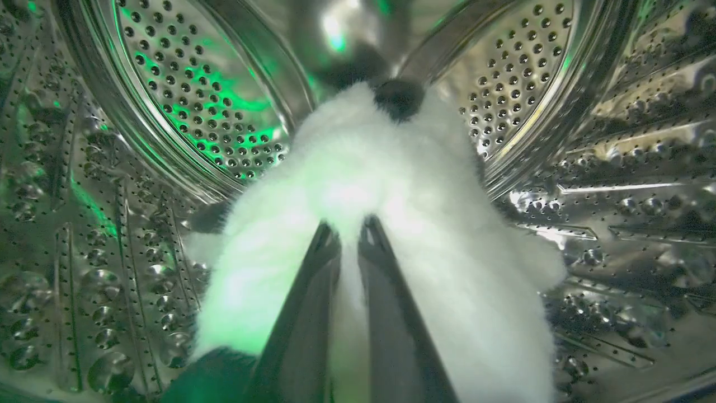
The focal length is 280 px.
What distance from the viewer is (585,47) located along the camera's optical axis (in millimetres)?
257

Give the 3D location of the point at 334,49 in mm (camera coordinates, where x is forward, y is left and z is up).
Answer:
(279, 18, 150)

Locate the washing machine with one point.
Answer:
(168, 100)

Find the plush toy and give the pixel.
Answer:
(403, 168)

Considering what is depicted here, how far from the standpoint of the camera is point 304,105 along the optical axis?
307 millimetres

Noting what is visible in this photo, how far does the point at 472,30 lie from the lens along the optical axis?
0.936ft

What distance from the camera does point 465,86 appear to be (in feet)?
1.04

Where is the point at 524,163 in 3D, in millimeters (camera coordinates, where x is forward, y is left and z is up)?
(307, -198, 36)

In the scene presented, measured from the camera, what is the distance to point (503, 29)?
27.7cm

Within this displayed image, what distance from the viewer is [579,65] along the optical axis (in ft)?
0.86

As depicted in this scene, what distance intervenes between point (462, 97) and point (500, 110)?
1.82 inches

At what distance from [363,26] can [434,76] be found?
3.90 inches

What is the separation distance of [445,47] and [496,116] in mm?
100

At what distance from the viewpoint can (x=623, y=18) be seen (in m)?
0.23

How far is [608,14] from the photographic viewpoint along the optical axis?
0.23 metres

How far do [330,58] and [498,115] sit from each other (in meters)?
0.20
